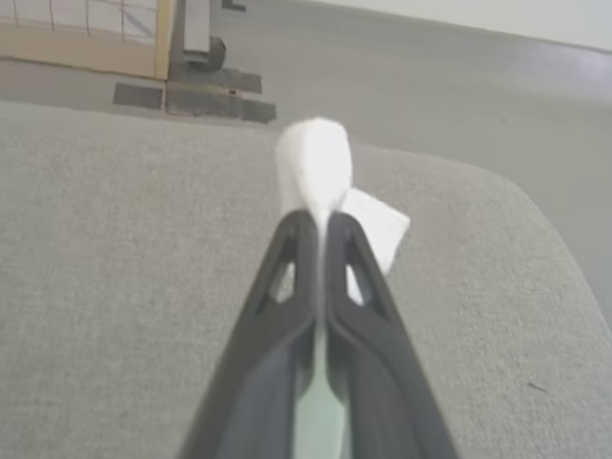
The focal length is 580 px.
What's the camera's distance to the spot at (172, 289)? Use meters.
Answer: Somewhere near 0.301 metres.
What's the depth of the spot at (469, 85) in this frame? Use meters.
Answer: Around 1.091 metres.
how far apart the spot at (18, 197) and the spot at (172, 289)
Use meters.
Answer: It's about 0.099 metres.
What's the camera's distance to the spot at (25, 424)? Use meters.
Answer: The camera is 0.247 metres from the spot at (25, 424).
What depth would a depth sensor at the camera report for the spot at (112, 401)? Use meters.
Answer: It's 0.261 metres away.
